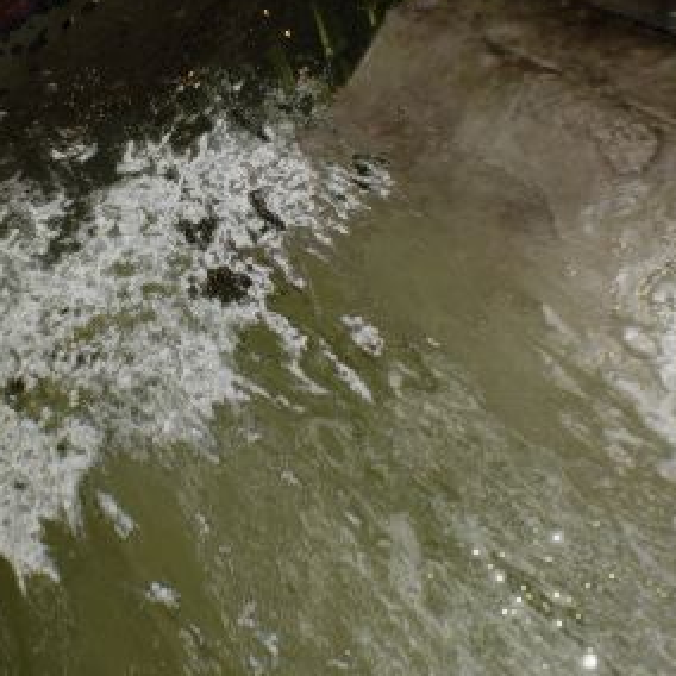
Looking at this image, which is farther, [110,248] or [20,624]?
[110,248]

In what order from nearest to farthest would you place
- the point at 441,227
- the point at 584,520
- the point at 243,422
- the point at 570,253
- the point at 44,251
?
the point at 584,520, the point at 570,253, the point at 441,227, the point at 243,422, the point at 44,251

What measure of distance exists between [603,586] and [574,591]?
0.07 meters

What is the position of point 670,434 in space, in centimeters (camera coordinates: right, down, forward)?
(91, 24, 241)

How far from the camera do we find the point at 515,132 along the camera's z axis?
2.77 metres

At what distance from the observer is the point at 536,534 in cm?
240

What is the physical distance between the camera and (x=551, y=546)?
2.38m

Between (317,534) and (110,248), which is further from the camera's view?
(110,248)

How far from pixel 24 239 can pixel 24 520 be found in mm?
5741

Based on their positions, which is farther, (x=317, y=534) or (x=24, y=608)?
(x=24, y=608)

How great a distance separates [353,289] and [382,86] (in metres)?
0.89

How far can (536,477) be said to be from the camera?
2468 mm

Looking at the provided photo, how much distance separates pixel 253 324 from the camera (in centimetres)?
324

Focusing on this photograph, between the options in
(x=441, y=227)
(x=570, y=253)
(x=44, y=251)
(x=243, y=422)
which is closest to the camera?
(x=570, y=253)

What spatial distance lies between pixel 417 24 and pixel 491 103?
0.50m

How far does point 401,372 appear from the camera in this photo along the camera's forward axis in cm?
271

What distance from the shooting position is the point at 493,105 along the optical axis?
9.25 ft

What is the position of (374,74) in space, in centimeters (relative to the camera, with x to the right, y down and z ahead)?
(15, -111, 312)

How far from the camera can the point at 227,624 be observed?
8.69 feet

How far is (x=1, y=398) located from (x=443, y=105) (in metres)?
7.81

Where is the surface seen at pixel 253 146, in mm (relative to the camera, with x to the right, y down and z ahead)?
(-1086, -2453, 9393)

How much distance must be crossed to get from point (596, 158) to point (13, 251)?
8688 mm

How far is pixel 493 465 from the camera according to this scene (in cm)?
251
